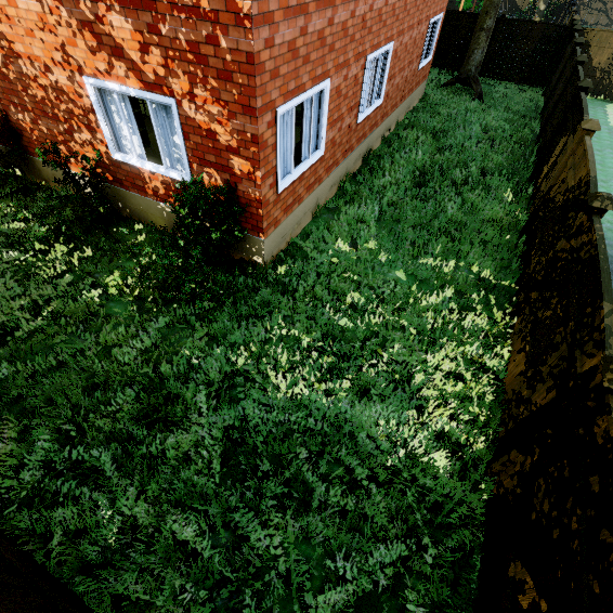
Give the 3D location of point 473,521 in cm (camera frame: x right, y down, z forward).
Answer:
(204, 263, 416)

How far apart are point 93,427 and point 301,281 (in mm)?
4159

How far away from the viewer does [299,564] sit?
12.4 feet

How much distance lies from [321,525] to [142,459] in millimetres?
2451

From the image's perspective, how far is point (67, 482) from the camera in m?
4.27

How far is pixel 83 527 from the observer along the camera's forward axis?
3945 mm

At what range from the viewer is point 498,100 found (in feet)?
48.5

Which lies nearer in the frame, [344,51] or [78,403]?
[78,403]

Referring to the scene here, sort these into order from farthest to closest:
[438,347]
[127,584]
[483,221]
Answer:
1. [483,221]
2. [438,347]
3. [127,584]

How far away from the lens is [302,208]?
779cm

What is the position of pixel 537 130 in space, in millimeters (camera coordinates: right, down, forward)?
(8521, -6466, 13023)

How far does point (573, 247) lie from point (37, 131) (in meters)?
10.5

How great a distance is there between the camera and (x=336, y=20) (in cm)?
611

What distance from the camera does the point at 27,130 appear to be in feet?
25.7

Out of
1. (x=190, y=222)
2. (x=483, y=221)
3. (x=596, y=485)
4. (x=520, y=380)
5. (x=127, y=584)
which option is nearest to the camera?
(x=596, y=485)

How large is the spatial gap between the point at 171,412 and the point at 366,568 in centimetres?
311

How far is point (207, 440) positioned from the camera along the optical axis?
4570 millimetres

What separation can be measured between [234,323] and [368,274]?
2957 millimetres

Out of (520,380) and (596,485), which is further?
(520,380)

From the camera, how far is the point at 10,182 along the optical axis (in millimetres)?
7872

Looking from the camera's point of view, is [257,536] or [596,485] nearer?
[596,485]

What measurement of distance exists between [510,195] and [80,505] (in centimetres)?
1095

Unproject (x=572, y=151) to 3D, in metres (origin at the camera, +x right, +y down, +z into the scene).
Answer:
(5.30, -3.09, 7.04)
